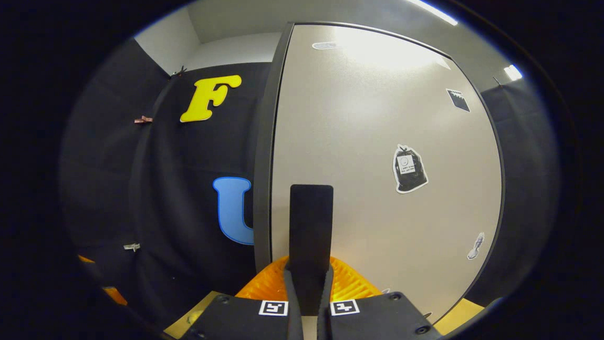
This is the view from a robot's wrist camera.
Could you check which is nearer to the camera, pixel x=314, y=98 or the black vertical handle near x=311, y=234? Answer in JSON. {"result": "black vertical handle near x=311, y=234"}
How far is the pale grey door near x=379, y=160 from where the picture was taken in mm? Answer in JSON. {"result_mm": 153}
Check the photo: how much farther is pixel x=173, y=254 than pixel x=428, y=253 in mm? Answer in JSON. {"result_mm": 329}
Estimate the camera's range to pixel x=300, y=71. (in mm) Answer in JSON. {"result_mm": 177}
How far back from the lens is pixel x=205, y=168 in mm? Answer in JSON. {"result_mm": 609}
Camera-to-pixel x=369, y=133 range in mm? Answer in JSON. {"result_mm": 158}
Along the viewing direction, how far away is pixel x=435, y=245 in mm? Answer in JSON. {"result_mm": 135}
